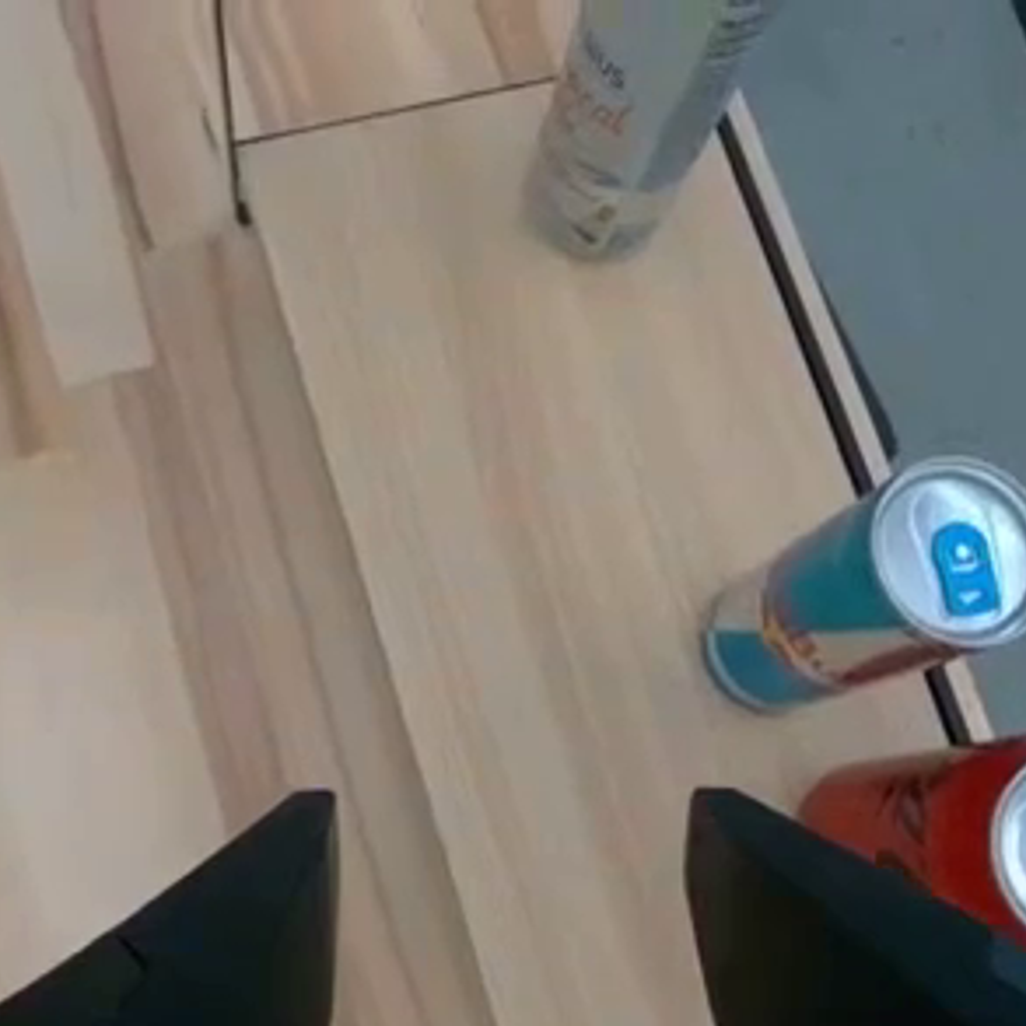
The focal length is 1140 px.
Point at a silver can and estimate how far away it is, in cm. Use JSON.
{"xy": [656, 50], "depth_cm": 33.8}
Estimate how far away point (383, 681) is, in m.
0.459
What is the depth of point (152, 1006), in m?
0.063
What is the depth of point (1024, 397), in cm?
144.0
